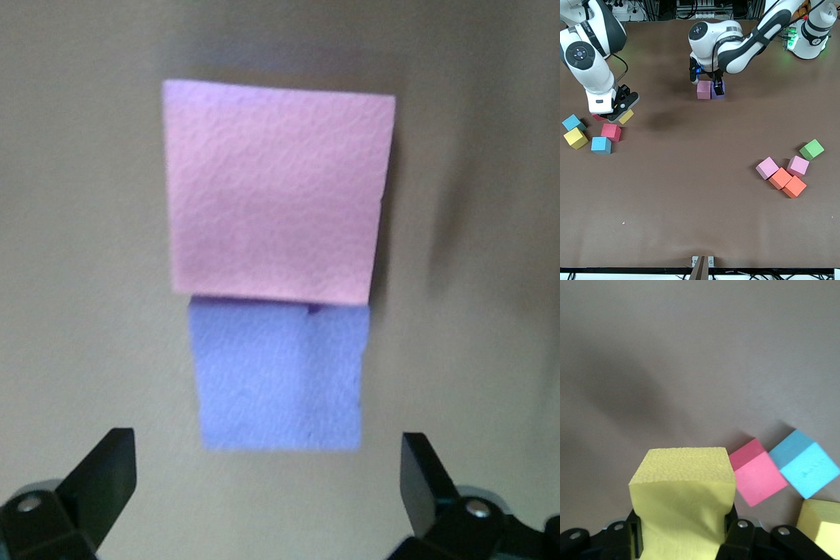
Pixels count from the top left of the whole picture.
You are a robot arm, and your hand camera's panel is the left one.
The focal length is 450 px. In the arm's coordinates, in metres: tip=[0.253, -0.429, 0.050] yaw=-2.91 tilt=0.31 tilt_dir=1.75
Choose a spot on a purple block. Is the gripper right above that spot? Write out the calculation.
Purple block: pixel (280, 373)
Where the gripper would land: (271, 435)
Offset right in the image: about 0.005 m
Offset up in the image: about 0.029 m
Image right, in the arm's axes = (cos(yaw), sin(yaw)) = (cos(-2.91), sin(-2.91)) = (-0.973, -0.230)
Image up, in the arm's axes = (-sin(yaw), cos(yaw)) = (0.230, -0.973)
Move = offset right * image right + offset up * image up = 0.005 * (-0.973, -0.230) + 0.029 * (0.230, -0.973) = (0.002, -0.029) m
Goal = tip + move = (0.253, -0.429) + (0.002, -0.029) = (0.255, -0.458) m
Length of the move = sqrt(0.002^2 + (-0.029)^2) = 0.029 m
Lined up (within 0.02 m)? 0.029 >= 0.02, so no
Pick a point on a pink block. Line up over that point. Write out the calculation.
Pink block: pixel (276, 192)
Where the gripper would land: (271, 435)
Offset right in the image: about 0.006 m
Offset up in the image: about 0.096 m
Image right, in the arm's axes = (cos(yaw), sin(yaw)) = (cos(-2.91), sin(-2.91)) = (-0.973, -0.230)
Image up, in the arm's axes = (-sin(yaw), cos(yaw)) = (0.230, -0.973)
Move = offset right * image right + offset up * image up = 0.006 * (-0.973, -0.230) + 0.096 * (0.230, -0.973) = (0.016, -0.095) m
Goal = tip + move = (0.253, -0.429) + (0.016, -0.095) = (0.269, -0.524) m
Length of the move = sqrt(0.016^2 + (-0.095)^2) = 0.096 m
Already lined up (within 0.02 m)? 0.096 >= 0.02, so no
